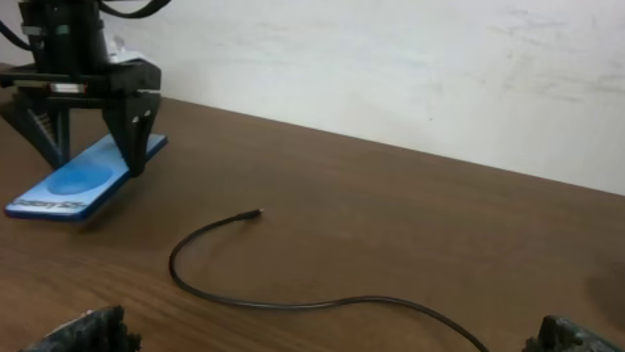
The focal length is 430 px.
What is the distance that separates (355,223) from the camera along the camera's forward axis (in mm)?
455

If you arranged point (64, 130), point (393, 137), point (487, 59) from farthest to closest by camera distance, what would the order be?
point (393, 137)
point (487, 59)
point (64, 130)

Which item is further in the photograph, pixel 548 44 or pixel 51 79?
pixel 548 44

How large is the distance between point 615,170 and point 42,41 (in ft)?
2.13

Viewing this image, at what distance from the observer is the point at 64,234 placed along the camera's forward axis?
0.41 m

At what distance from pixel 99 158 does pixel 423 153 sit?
42.6cm

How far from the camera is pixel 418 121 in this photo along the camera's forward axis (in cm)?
61.7

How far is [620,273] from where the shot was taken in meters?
0.40

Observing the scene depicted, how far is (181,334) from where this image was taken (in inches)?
12.42

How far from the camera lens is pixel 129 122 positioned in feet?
1.24

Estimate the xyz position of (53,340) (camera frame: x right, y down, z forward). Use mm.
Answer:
(-45, 29, 76)

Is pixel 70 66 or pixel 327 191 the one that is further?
pixel 327 191

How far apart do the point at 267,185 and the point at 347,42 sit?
24.6cm

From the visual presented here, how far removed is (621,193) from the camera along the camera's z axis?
1.782 ft

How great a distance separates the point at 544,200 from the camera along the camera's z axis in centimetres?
52.1

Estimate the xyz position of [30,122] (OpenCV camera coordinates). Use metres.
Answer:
(-0.250, -0.047, 0.390)

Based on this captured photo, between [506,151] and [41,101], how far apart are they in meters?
0.55

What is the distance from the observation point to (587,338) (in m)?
0.07

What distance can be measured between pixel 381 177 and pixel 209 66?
14.37 inches

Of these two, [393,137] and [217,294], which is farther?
[393,137]

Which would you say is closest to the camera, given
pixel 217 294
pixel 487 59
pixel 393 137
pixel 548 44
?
pixel 217 294

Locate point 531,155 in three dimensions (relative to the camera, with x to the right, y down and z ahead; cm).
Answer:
(30.2, -2.8, 57.1)

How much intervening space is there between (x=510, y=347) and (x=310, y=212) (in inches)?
9.31
